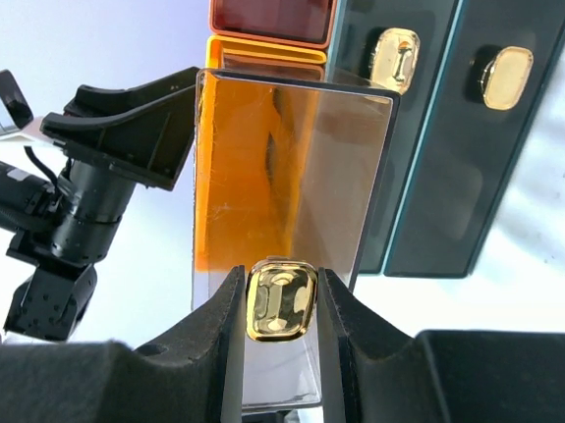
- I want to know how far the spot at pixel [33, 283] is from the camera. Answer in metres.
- Approximately 0.352 m
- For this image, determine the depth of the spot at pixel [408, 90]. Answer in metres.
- Approximately 0.261 m
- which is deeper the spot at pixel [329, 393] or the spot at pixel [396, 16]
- The spot at pixel [396, 16]
